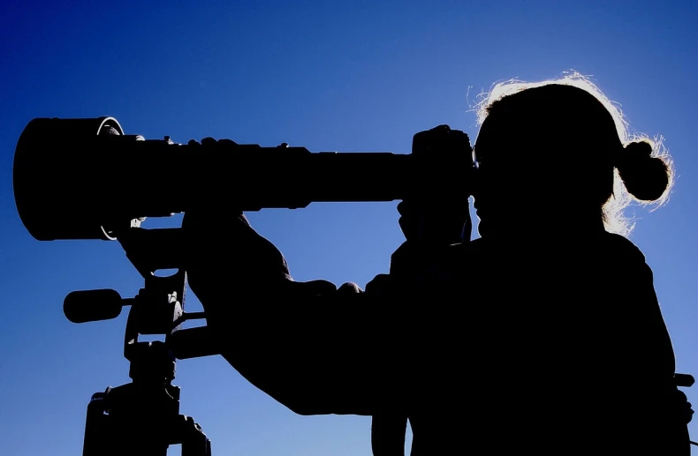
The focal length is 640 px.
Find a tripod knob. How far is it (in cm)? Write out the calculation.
Pixel: (93, 305)
Endpoints: (63, 308), (127, 302)
Span in pixels = sqrt((127 - 63)^2 + (308 - 302)^2) = 64 px
True span ≈ 9.0 cm
Distance = focal length * true span / span in pixels = 640 * 9.0 / 64 = 90.0 cm
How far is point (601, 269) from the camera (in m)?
0.72
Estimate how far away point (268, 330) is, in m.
0.72
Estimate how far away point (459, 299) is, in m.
0.73
